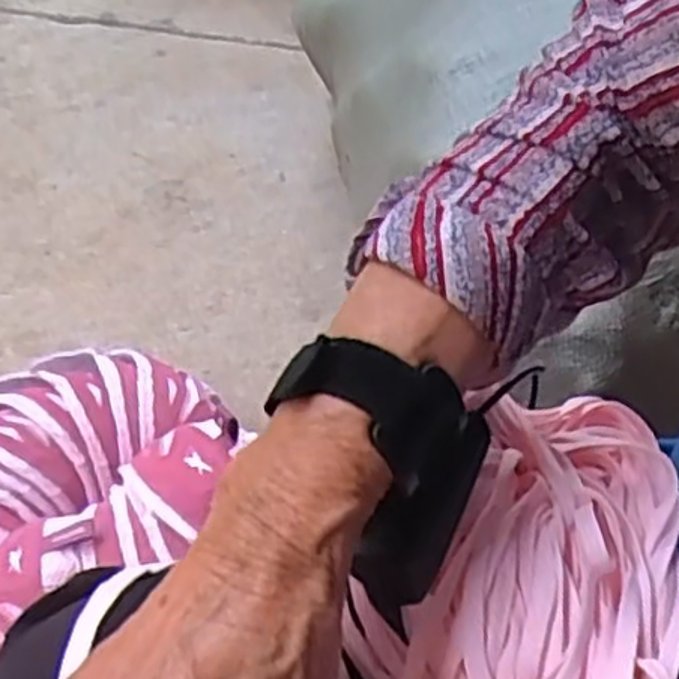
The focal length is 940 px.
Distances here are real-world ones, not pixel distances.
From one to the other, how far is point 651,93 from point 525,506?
16.9cm

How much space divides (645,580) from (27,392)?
62.2cm

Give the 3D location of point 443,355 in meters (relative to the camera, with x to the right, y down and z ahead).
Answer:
(0.034, 0.005, 0.302)

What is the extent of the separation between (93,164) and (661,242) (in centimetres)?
101.8

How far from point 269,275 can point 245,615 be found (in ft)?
2.843

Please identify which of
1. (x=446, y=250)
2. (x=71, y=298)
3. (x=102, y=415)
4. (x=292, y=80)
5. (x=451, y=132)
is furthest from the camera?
(x=292, y=80)

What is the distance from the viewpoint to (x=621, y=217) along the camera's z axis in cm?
34.1

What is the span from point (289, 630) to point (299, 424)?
5.9 cm

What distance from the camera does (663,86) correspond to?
0.952 feet

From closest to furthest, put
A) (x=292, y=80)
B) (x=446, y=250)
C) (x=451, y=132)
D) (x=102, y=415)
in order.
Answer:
(x=446, y=250) < (x=451, y=132) < (x=102, y=415) < (x=292, y=80)

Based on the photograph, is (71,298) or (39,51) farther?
(39,51)

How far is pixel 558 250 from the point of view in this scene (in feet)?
1.030

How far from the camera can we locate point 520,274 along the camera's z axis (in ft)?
1.005

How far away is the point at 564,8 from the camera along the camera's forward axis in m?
0.786

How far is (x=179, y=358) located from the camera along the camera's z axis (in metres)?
1.062

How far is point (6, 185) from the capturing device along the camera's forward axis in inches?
49.25

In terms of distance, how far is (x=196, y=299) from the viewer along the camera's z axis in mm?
1095

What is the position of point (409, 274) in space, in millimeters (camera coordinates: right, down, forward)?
(24, -21, 306)

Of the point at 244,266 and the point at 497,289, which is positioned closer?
the point at 497,289

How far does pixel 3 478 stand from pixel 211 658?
0.582 meters

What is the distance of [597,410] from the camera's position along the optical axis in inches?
17.35

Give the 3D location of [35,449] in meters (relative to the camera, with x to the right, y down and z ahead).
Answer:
(-0.242, 0.089, 0.814)
